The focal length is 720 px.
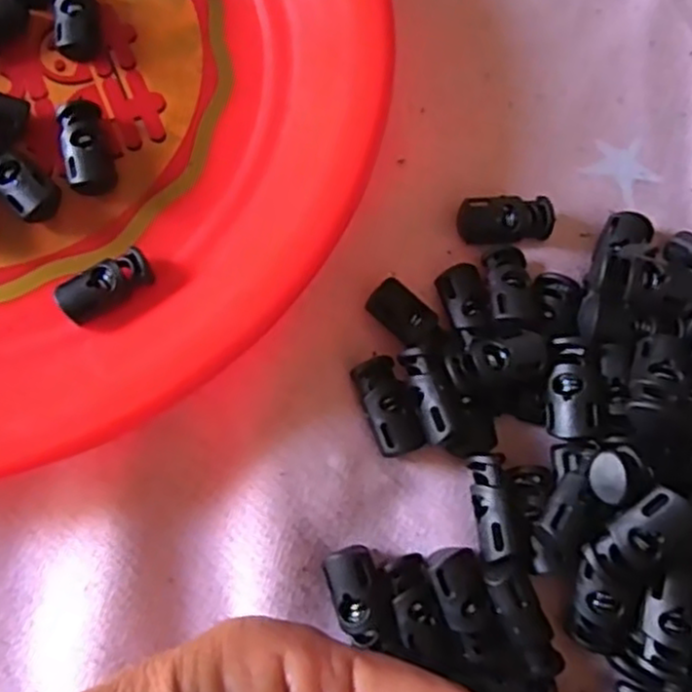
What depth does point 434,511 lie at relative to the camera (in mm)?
207

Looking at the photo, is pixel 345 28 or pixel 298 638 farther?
pixel 345 28

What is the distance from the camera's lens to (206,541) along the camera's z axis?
199 mm

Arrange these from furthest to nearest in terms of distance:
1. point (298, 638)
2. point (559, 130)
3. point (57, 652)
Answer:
point (559, 130), point (57, 652), point (298, 638)

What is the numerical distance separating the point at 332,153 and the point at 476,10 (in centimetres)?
9.4

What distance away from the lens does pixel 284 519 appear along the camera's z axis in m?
0.197

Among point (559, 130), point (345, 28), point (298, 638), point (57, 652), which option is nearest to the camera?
point (298, 638)

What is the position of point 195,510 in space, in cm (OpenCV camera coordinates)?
(-4.2, 4.5, 20.0)

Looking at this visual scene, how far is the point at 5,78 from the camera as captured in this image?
213 millimetres

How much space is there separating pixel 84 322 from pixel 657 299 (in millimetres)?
160

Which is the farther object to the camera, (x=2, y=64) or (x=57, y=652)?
(x=2, y=64)

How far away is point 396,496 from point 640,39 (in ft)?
0.593

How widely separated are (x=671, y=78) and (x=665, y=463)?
5.38 inches

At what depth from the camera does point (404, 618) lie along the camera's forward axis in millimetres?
193

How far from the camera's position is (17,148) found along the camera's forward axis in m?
0.206

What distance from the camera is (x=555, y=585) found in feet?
0.675

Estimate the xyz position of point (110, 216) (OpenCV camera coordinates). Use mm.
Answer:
(-72, -39, 210)

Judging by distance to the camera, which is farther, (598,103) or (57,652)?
(598,103)

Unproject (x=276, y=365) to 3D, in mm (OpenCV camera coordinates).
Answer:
(-20, 5, 205)

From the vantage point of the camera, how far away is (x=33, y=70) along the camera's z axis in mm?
215

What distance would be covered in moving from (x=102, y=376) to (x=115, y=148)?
2.88 inches

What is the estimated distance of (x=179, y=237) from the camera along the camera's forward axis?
212 mm

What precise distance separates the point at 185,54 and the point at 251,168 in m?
0.046
